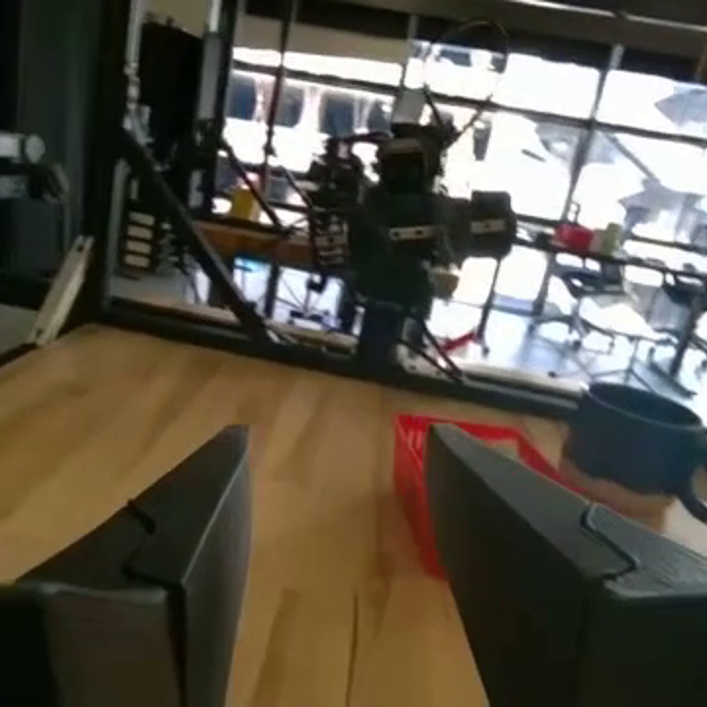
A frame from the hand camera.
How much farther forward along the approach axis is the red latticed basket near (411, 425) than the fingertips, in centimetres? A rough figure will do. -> 38
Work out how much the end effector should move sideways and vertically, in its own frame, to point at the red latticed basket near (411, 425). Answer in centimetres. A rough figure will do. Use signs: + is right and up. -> (9, -19)
